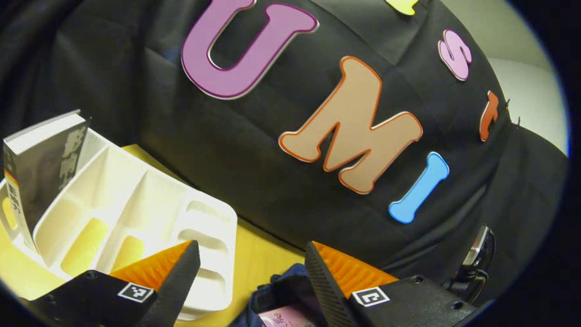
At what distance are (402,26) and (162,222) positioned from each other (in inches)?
30.64

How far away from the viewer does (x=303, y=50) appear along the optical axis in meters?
0.400

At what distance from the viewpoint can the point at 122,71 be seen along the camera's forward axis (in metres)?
0.391

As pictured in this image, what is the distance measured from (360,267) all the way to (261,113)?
0.419 m

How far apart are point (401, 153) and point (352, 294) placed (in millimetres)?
574

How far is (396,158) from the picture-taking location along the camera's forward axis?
22.12 inches

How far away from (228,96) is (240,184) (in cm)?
27.0

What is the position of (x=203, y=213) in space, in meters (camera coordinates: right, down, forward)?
(-0.139, 0.095, 0.310)

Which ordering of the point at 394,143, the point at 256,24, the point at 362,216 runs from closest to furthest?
the point at 256,24
the point at 394,143
the point at 362,216

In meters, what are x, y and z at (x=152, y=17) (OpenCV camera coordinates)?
(-0.344, -0.440, 0.329)

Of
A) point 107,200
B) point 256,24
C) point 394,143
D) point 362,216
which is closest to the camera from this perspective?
point 107,200

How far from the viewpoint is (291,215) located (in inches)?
24.42

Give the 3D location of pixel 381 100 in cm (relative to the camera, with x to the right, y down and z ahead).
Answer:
(22.8, -16.9, 45.6)

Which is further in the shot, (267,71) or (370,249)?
(370,249)

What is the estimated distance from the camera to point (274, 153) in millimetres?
502

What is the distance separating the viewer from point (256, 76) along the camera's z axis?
39.1 centimetres

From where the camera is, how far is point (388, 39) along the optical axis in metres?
0.398

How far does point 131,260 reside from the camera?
276 mm

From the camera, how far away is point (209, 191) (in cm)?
59.6

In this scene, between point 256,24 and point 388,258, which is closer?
point 256,24

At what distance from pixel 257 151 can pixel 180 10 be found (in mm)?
481

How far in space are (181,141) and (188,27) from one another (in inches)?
14.03

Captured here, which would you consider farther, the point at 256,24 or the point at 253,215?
the point at 253,215
